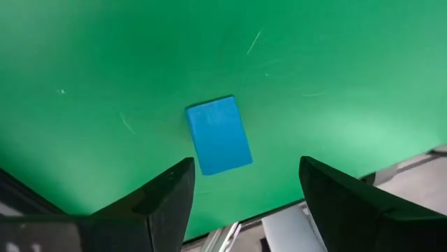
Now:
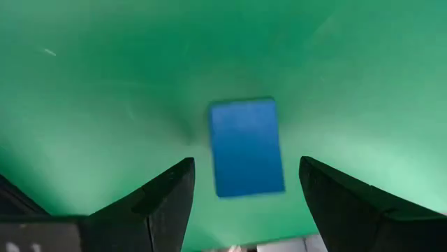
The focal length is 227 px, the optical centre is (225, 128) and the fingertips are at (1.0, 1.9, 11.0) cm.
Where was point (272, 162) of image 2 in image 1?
[241, 144]
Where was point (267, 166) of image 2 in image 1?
[238, 147]
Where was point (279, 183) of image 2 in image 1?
[248, 158]
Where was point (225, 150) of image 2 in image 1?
[203, 140]
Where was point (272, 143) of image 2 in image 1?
[239, 129]
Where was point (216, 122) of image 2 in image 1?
[193, 120]
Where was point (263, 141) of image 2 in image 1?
[232, 130]
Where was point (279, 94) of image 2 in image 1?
[238, 92]
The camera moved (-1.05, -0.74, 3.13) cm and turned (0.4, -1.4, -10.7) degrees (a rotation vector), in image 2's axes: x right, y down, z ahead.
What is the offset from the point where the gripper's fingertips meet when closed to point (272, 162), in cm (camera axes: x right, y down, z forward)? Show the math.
In image 1: (241, 144)
Lens distortion: small
Without the rotation = (241, 144) rotated by (-0.4, 1.4, 10.7) degrees = (243, 149)
Disparity in x = 243 - 272 = -29 px
Pixels from centre = 243 - 225 = 18 px
Depth = (focal length * move right - pixels from centre * move ahead) / disparity = (227 * (-1.05) - 18 * 3.13) / (-29) = (-238.35 - 56.34) / (-29) = -294.69 / (-29) = 10.2 cm
Right of the camera = (x - centre x) * depth / focal length = (272 - 225) * 10.2 / 227 = 2.1 cm
Down from the camera = (y - centre y) * depth / focal length = (162 - 128) * 10.2 / 227 = 1.5 cm
Offset = (right, down, depth) - fingertips = (2.1, 1.5, 10.2) - (1.0, 1.9, 11.0) = (1.1, -0.4, -0.8) cm
Between the fingers? yes
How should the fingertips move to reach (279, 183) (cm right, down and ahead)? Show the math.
In image 1: (248, 158)
Lens distortion: small
Without the rotation = (248, 158) rotated by (-0.4, 1.4, 10.7) degrees = (247, 164)
Disparity in x = 247 - 279 = -32 px
Pixels from centre = 247 - 225 = 22 px
Depth = (focal length * move right - pixels from centre * move ahead) / disparity = (227 * (-1.05) - 22 * 3.13) / (-32) = (-238.35 - 68.86) / (-32) = -307.21 / (-32) = 9.6 cm
Right of the camera = (x - centre x) * depth / focal length = (279 - 225) * 9.6 / 227 = 2.3 cm
Down from the camera = (y - centre y) * depth / focal length = (183 - 128) * 9.6 / 227 = 2.3 cm
Offset = (right, down, depth) - fingertips = (2.3, 2.3, 9.6) - (1.0, 1.9, 11.0) = (1.3, 0.4, -1.4) cm
Between the fingers? yes
